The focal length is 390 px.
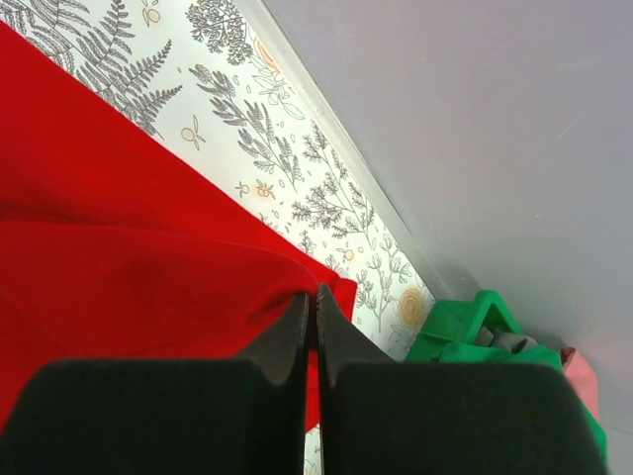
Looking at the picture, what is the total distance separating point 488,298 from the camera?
349 mm

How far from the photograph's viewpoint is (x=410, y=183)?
35.7 cm

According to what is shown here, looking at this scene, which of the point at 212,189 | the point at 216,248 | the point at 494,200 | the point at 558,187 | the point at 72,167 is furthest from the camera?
the point at 494,200

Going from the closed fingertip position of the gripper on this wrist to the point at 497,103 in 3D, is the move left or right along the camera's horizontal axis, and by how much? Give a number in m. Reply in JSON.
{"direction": "right", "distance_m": 0.122}

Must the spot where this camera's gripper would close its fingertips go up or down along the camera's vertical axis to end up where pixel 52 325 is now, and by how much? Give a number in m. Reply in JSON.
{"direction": "down", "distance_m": 0.026}

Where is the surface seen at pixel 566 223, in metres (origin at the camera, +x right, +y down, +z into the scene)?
(0.190, -0.014, 0.293)

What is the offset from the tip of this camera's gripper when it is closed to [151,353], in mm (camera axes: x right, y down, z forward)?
(-85, 40, 54)

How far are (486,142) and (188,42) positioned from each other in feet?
0.715

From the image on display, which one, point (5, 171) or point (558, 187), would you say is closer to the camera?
point (5, 171)

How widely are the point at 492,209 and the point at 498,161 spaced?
5.0 centimetres

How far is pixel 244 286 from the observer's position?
16.9 cm

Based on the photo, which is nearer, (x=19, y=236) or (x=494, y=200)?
(x=19, y=236)

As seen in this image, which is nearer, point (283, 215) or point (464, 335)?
point (283, 215)

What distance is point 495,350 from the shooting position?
1.022ft

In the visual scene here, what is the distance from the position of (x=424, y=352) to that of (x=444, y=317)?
0.042 meters

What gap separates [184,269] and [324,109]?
202mm

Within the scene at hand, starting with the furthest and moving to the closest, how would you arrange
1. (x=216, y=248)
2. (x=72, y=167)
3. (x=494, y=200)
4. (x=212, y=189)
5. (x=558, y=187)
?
1. (x=494, y=200)
2. (x=558, y=187)
3. (x=212, y=189)
4. (x=72, y=167)
5. (x=216, y=248)

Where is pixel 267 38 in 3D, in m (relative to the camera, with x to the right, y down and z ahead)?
(-0.037, -0.152, 0.288)

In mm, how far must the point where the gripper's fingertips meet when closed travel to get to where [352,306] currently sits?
175

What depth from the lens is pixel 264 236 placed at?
0.916 ft

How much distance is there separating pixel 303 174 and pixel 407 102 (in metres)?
0.097

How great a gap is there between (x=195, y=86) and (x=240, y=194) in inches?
2.99

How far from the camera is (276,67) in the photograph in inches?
11.42

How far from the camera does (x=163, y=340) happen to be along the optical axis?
7.81 inches

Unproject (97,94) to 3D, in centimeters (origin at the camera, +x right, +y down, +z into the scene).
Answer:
(-12.6, -8.4, 22.0)

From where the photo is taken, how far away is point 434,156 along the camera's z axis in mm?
319

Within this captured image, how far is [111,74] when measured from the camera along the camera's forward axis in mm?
224
